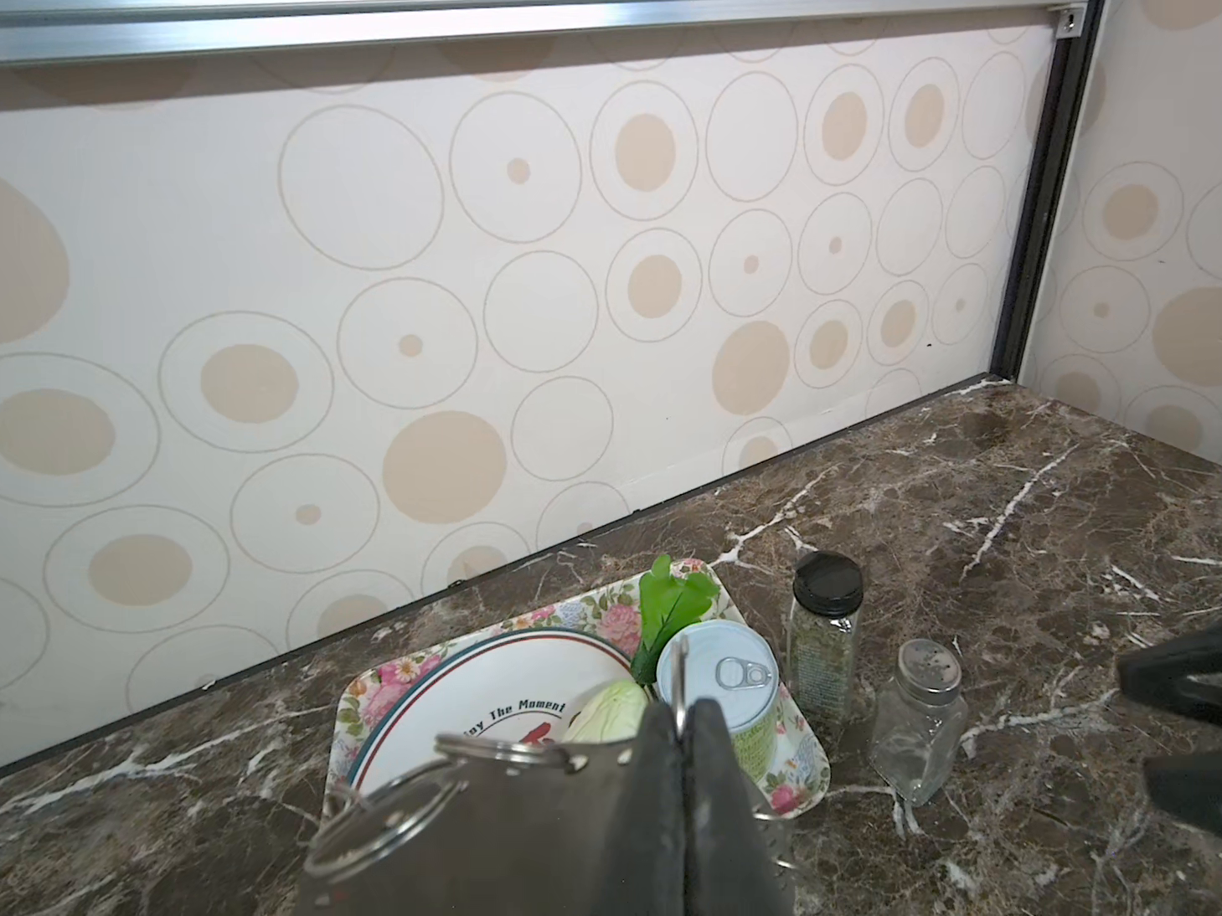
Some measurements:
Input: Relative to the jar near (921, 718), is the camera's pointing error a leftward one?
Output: yes
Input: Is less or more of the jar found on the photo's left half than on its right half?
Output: less
